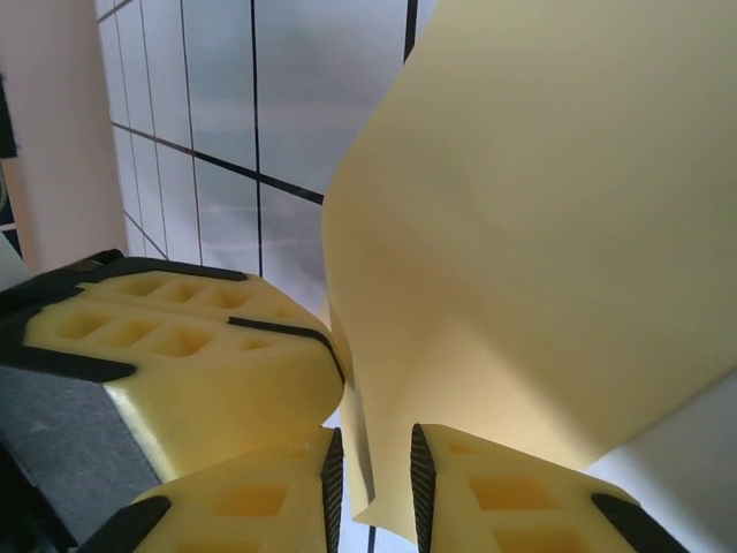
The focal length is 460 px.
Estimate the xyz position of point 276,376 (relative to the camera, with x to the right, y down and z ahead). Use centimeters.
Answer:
(-1.8, 1.8, 8.8)

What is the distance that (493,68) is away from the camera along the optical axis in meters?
0.10

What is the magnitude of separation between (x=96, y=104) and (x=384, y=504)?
55.0 centimetres

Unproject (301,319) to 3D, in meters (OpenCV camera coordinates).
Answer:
(-0.015, 0.009, 0.102)

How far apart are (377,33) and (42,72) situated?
52.8 cm

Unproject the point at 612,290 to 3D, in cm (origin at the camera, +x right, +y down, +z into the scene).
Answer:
(4.6, 0.2, 8.5)

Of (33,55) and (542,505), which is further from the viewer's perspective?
(33,55)

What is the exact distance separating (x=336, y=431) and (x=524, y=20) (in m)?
0.09

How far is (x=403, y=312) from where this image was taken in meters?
0.14

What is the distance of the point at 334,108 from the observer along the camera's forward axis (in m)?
0.15

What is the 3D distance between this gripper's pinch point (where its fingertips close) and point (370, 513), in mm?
101

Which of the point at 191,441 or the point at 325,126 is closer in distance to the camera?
the point at 191,441

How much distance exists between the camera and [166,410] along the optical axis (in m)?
0.08

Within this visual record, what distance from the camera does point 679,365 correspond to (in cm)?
7.8

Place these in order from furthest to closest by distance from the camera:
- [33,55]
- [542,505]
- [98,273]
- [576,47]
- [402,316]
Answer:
[33,55] → [402,316] → [98,273] → [576,47] → [542,505]

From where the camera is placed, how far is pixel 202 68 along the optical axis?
244mm

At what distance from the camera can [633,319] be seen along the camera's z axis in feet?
0.27

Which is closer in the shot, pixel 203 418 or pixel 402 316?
pixel 203 418

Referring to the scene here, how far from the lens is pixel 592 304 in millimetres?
89

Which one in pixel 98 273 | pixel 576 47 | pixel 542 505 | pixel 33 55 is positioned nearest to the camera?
pixel 542 505

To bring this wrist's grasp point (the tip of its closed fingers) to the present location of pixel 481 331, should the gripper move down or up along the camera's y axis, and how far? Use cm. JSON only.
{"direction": "up", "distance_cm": 2.2}

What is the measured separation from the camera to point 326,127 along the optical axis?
155 millimetres

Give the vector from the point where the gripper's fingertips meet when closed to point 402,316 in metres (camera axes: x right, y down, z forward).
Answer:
(0.008, -0.024, 0.046)

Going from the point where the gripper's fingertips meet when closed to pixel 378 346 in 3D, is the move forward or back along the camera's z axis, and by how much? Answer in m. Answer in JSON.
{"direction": "forward", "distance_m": 0.060}

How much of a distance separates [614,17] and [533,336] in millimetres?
63

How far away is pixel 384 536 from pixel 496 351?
10.2 centimetres

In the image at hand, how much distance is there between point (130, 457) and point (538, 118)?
101mm
